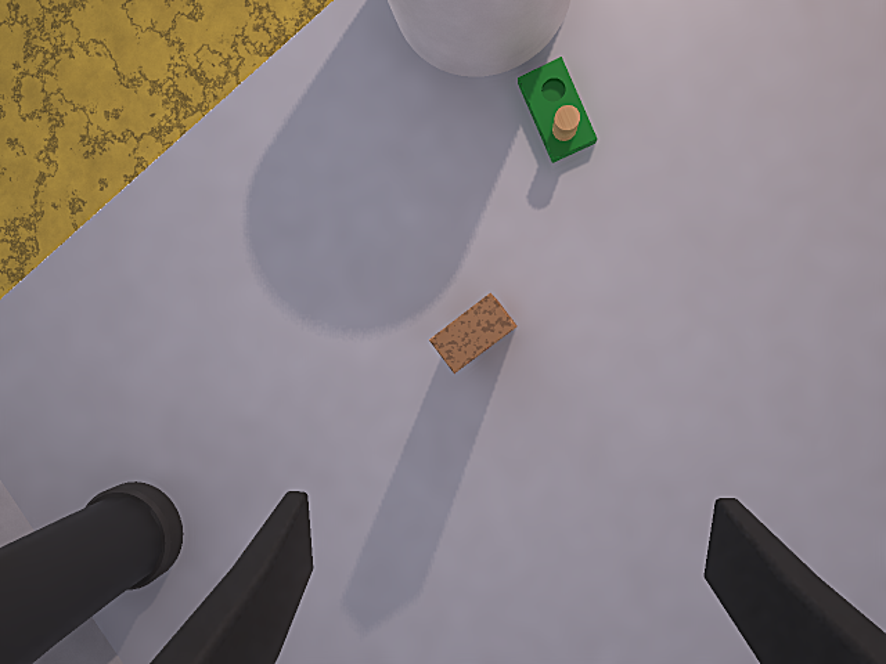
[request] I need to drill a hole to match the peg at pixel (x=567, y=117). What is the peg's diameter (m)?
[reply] 0.018
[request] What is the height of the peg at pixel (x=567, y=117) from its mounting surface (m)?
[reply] 0.023
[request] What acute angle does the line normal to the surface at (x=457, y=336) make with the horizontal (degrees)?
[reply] 90
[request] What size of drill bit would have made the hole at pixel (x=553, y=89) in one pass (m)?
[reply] 0.018
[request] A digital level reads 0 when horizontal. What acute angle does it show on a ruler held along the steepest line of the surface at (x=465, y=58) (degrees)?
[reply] 89
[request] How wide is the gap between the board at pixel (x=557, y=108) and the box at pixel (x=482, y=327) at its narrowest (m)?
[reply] 0.116
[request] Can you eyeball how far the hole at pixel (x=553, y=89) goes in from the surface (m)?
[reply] 0.005
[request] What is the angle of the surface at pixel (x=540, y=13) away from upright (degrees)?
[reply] 1
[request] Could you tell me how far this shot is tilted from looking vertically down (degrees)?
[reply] 8
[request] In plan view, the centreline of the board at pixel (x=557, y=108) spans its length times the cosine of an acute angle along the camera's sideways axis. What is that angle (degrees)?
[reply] 67
